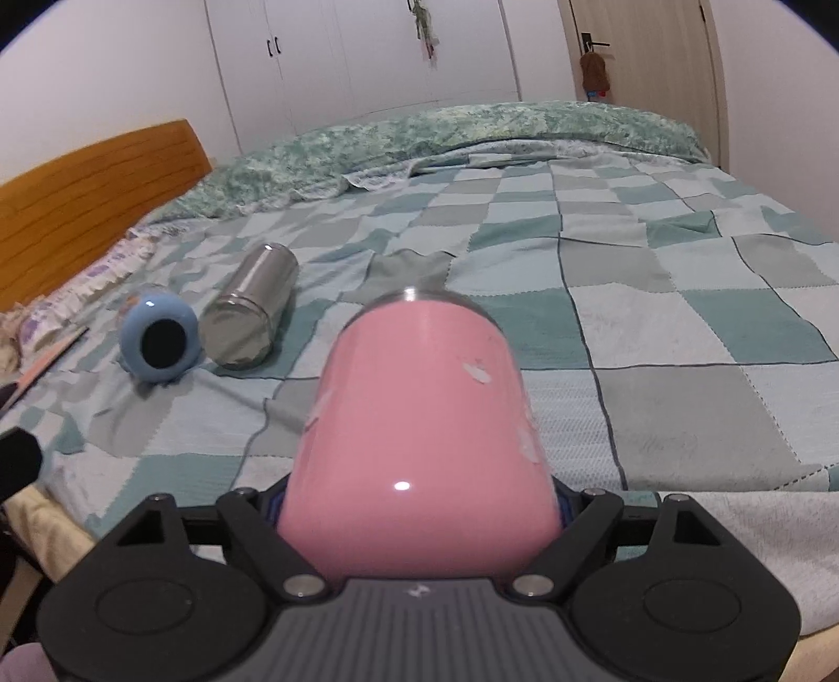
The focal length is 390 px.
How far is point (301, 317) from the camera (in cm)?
33.5
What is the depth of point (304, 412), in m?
0.225
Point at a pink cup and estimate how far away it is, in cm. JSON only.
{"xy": [420, 436], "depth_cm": 8.6}
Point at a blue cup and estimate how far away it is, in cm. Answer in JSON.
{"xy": [158, 344], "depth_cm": 28.4}
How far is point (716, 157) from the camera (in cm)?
146.2
